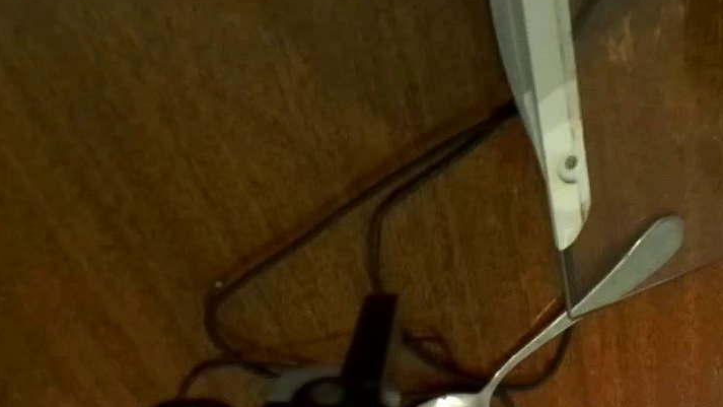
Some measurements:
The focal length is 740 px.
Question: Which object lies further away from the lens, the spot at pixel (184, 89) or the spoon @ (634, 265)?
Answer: the spoon @ (634, 265)

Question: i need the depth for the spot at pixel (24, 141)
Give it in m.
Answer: around 0.288 m

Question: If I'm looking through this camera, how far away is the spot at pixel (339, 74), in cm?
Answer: around 29.8 cm

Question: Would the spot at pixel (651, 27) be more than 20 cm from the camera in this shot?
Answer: yep

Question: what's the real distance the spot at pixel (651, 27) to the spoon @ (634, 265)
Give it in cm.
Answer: around 12.6 cm

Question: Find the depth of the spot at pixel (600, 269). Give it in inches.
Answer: around 14.6 in

